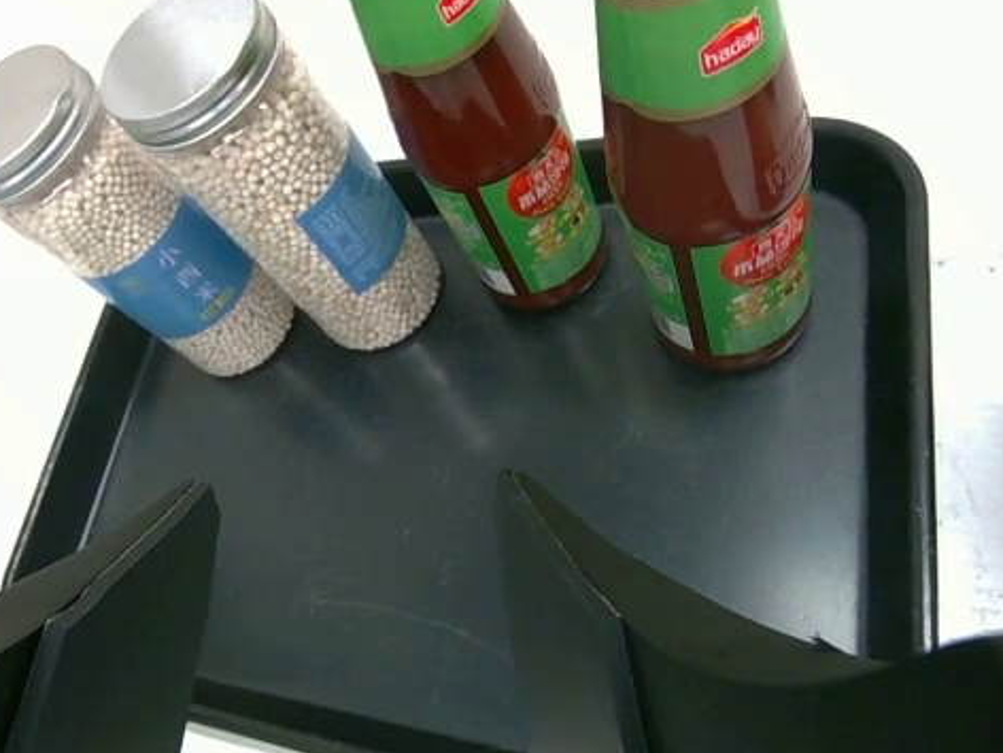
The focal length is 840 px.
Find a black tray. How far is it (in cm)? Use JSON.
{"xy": [772, 486], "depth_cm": 26.9}
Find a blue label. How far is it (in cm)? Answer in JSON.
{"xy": [358, 222], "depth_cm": 29.6}
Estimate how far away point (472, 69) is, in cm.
23.1
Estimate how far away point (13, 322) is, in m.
0.47
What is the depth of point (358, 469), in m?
0.34
